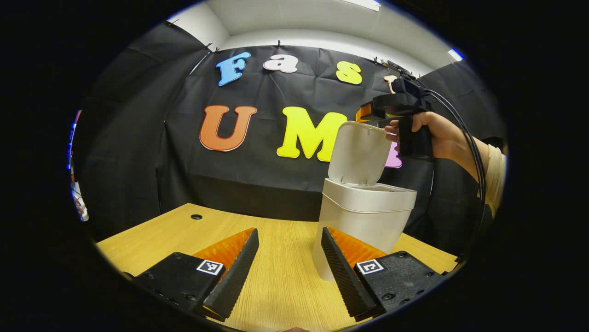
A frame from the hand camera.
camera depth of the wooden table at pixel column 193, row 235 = 32.9 centimeters.
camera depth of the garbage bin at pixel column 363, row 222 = 20.3 centimeters.
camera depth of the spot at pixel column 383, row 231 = 21.0 centimeters.
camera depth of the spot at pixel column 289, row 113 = 66.6 centimeters.
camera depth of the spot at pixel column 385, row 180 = 66.4 centimeters.
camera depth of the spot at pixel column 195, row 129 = 58.8 centimeters.
